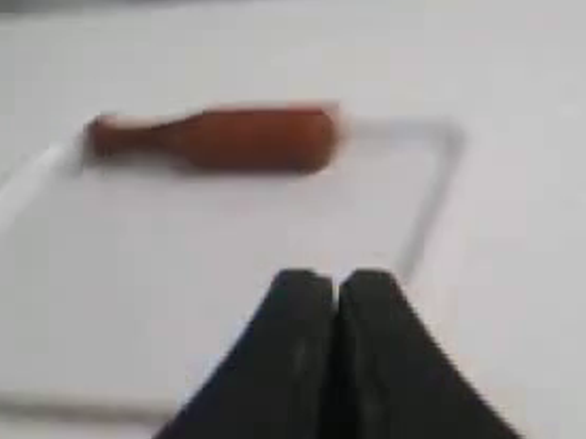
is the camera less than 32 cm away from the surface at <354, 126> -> no
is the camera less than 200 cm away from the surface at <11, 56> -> yes
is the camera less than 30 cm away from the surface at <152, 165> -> no
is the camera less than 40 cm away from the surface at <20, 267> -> no
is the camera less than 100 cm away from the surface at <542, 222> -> yes
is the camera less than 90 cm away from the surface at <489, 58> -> yes
